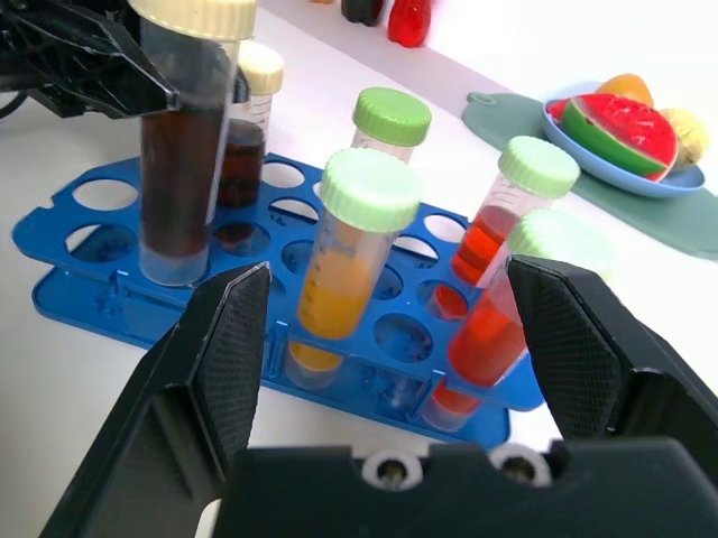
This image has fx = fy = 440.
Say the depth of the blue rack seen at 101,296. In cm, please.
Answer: 21.9 cm
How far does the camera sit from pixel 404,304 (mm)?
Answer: 214 mm
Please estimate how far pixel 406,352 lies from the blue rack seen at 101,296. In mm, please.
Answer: 152 mm
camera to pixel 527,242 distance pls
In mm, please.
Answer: 149 mm
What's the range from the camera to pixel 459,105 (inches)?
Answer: 21.8 in
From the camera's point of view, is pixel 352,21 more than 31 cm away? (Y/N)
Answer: Y
